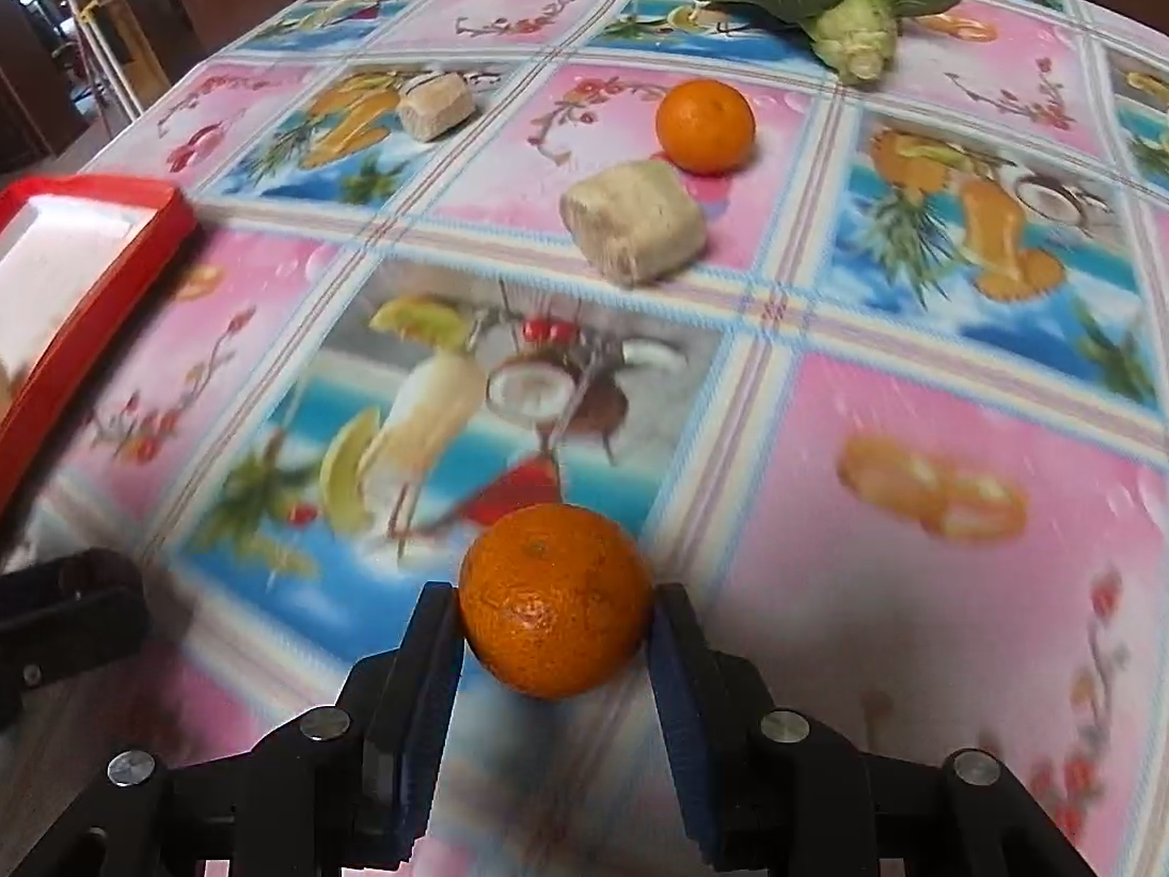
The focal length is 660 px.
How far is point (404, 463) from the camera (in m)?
0.173
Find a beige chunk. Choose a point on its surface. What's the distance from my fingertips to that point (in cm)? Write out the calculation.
Where the fingertips would meet: at (551, 611), depth ≈ 12.9 cm
Beige chunk: at (632, 216), depth ≈ 17.1 cm
Forward = object depth − fingertip depth = 17.1 − 12.9 = 4.2 cm
Right of the fingertips ≈ 2.2 cm
Down from the fingertips ≈ -9.4 cm
Distance = √(forward² + right² + down²) = √(4.2² + 2.2² + (-9.4)²) = 10.5 cm
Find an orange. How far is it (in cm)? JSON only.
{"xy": [554, 586], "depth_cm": 10.5}
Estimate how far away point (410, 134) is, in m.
0.270
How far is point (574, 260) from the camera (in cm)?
20.3
